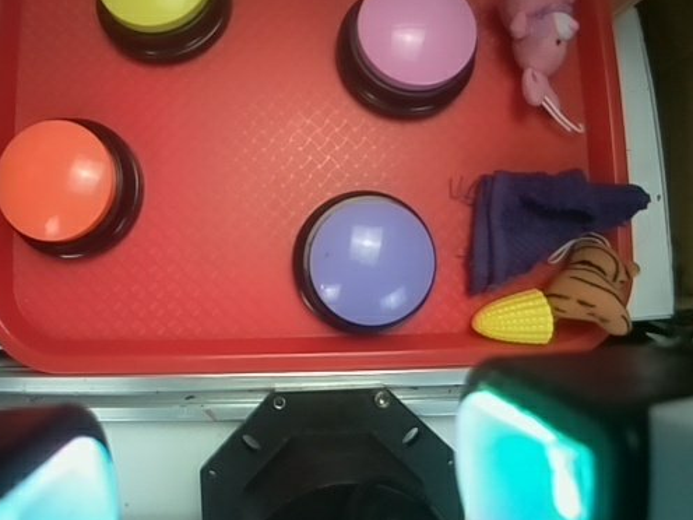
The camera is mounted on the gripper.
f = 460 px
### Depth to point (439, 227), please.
29.5 cm.

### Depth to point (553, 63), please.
29.5 cm.

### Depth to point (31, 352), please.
24.9 cm.

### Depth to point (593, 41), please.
30.6 cm.

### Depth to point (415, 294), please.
26.5 cm.

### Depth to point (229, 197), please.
28.1 cm.

